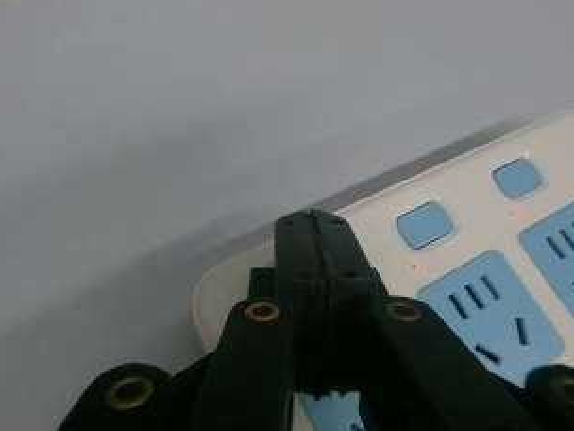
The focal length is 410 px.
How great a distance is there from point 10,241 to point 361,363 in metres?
0.122

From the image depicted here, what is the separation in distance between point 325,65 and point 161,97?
7.4 cm

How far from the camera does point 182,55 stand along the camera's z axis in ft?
0.572

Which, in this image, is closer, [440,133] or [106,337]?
[106,337]

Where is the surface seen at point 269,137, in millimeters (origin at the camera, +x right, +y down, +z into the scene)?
(-8, -32, 167)

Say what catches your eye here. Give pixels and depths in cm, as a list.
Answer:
- strip [531, 267]: 12.7 cm

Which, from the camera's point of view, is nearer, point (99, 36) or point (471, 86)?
point (99, 36)

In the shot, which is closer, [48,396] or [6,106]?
[48,396]

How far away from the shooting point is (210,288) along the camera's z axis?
0.108 metres

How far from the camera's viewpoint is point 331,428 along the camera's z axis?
81 millimetres

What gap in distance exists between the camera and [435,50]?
20.3 centimetres

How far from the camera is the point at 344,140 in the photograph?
0.172m

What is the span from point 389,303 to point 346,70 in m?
0.139

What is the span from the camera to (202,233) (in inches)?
5.77

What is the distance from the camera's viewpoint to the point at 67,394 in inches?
4.71

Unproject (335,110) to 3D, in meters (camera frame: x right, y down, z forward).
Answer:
(0.020, -0.045, 0.178)

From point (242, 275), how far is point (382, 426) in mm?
49

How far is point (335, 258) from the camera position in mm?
84
